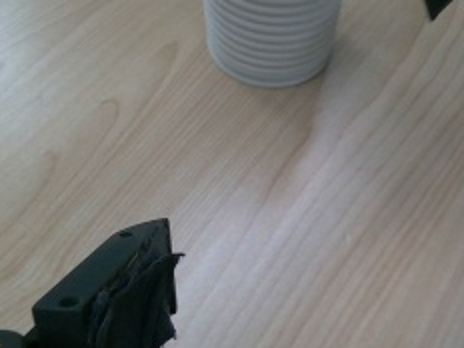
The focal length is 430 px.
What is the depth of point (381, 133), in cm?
23.6
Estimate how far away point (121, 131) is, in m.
0.221
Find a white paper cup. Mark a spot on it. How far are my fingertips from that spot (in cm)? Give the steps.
Where the fingertips would meet: at (337, 262), depth ≈ 11.2 cm
White paper cup: at (271, 33), depth ≈ 21.0 cm
Ahead = object depth − fingertip depth = 21.0 − 11.2 = 9.8 cm
Right of the fingertips ≈ -2.3 cm
Down from the fingertips ≈ -10.6 cm
Straight-line distance = √(ahead² + right² + down²) = √(9.8² + (-2.3)² + (-10.6)²) = 14.6 cm
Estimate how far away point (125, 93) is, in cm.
23.1
